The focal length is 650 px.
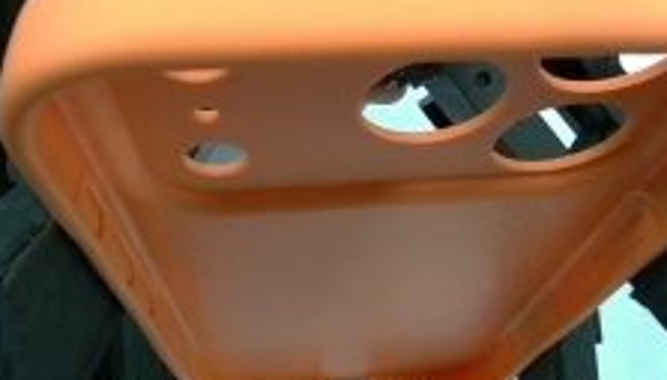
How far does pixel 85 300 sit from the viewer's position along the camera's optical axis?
0.268 feet

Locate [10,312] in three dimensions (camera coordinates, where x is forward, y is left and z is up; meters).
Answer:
(0.065, 0.032, -0.012)

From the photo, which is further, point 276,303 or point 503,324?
point 503,324

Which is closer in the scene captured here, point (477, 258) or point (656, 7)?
point (656, 7)

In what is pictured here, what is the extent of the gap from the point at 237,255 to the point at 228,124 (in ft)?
0.10

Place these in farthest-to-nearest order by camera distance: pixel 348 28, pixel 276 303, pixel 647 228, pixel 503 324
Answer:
pixel 503 324 → pixel 276 303 → pixel 647 228 → pixel 348 28

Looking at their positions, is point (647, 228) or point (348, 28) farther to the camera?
point (647, 228)

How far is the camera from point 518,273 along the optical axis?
0.333 ft

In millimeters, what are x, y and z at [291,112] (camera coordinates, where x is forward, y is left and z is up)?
(60, 4, 7)

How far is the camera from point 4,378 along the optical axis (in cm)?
6.6

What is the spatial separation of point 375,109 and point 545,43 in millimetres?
294

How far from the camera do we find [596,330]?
0.452ft

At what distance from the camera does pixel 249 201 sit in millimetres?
75

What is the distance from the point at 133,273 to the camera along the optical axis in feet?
0.26

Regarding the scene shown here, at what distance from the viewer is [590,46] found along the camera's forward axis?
4.6 centimetres

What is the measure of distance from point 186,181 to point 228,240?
0.042ft

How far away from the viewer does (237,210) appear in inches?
2.95

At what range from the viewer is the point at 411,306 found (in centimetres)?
11.2

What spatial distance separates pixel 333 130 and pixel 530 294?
6.4 centimetres

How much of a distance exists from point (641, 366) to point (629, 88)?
217 millimetres

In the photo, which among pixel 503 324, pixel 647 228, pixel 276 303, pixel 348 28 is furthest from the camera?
pixel 503 324

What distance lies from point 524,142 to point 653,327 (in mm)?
165

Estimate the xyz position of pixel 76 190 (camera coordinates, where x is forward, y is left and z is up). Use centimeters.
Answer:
(6.0, 2.4, 0.0)
